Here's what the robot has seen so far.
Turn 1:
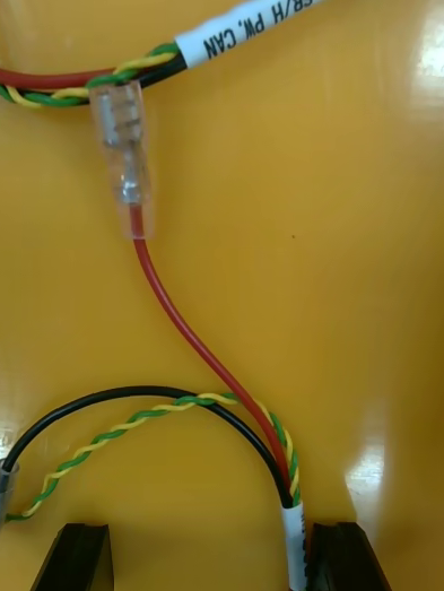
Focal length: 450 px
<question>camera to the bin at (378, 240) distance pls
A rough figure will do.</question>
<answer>Around 8 centimeters</answer>
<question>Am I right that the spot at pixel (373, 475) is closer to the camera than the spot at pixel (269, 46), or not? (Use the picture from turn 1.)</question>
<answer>No</answer>
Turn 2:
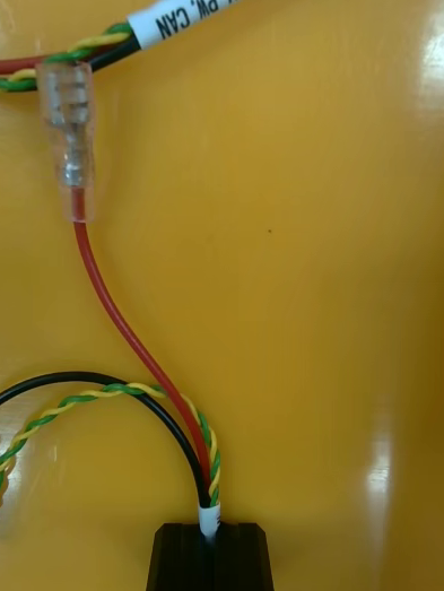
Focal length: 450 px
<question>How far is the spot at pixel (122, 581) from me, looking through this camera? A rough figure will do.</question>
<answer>Around 10 centimeters</answer>
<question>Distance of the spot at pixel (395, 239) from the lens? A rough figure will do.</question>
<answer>Around 8 centimeters</answer>
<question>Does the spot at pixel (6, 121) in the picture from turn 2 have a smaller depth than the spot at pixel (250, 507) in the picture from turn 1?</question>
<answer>Yes</answer>
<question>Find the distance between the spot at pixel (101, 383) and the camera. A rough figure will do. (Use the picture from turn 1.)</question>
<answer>Around 9 centimeters</answer>
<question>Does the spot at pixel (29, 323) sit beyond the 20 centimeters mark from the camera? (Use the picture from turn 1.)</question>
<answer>No</answer>
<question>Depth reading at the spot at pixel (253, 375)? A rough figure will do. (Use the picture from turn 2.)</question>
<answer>Around 9 centimeters</answer>
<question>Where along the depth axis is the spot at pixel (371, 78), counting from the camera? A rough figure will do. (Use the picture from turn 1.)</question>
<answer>Around 7 centimeters</answer>
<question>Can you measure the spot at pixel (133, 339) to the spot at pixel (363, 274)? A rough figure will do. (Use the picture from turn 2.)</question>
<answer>Around 4 centimeters</answer>
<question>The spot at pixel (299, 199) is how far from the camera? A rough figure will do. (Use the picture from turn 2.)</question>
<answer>Around 8 centimeters</answer>
